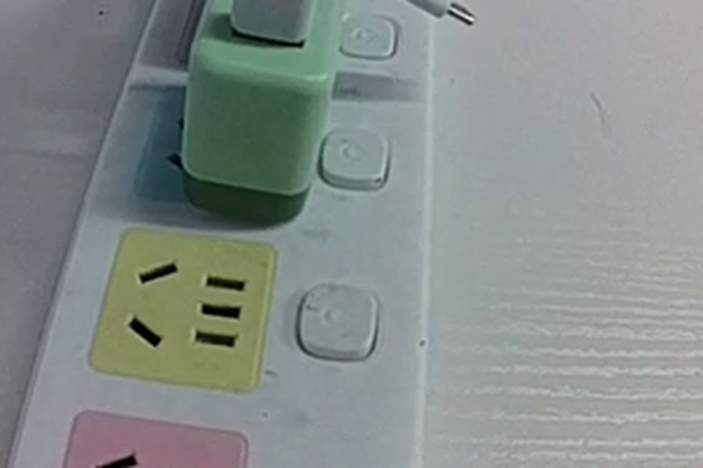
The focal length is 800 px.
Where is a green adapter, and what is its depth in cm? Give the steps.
Location: (257, 94)
Endpoints: (188, 63), (331, 96)
Span in the image = sqrt((331 - 188)**2 + (96 - 63)**2) = 147 px
Real span ~ 2.6 cm
Depth = focal length * real span / span in the image = 800 * 2.6 / 147 = 14.1 cm
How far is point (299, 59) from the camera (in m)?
0.138
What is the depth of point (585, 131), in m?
0.235
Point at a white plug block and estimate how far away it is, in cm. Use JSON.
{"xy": [273, 3], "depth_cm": 13.5}
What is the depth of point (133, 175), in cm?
17.4
